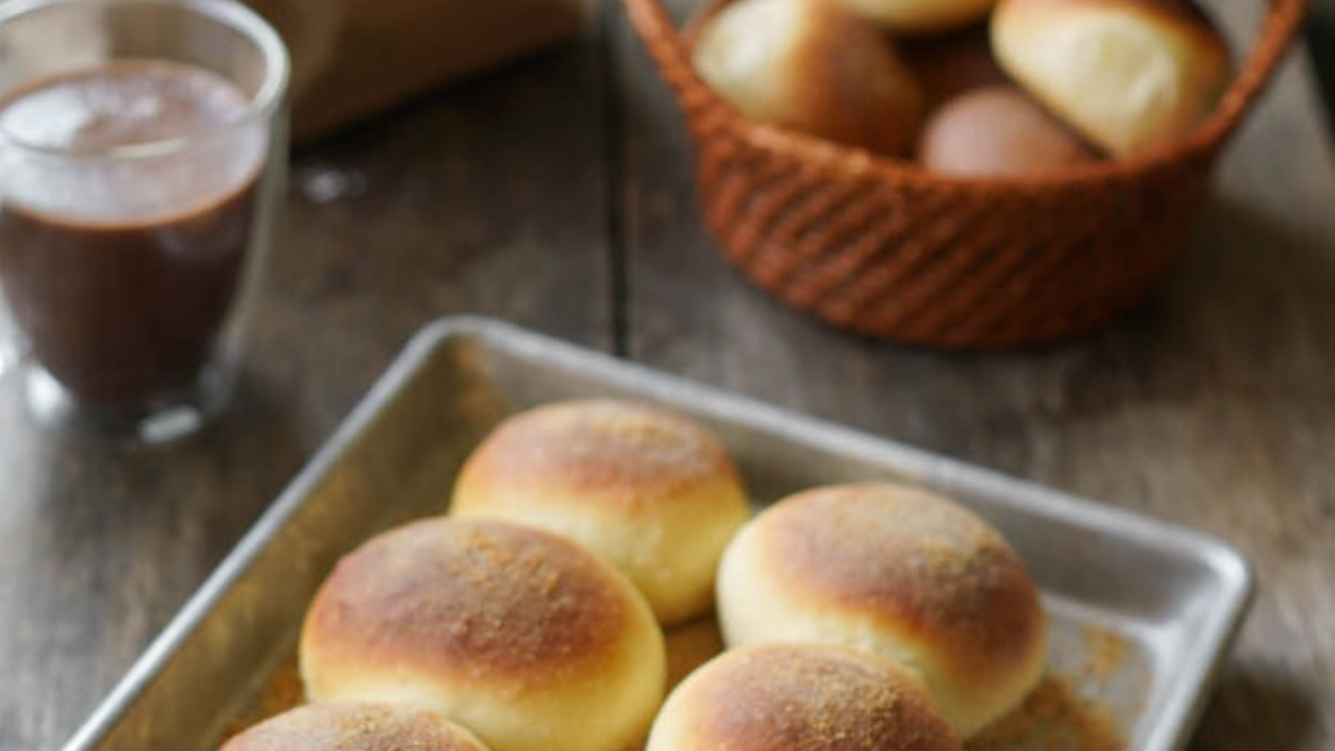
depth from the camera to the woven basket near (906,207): 0.985m
